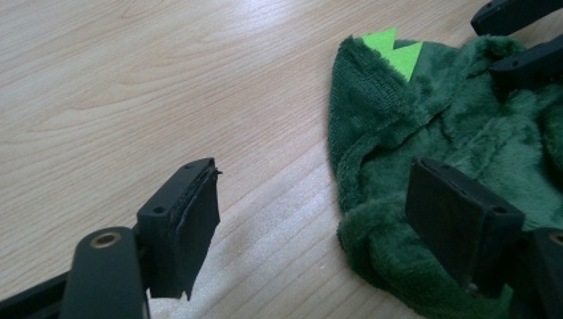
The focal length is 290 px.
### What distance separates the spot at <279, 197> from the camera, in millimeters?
142

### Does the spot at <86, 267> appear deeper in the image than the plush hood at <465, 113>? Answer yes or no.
no

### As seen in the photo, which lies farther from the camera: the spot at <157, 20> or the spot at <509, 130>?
spot at <157, 20>

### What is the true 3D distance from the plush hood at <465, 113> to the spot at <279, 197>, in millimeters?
109

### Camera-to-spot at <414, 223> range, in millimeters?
91

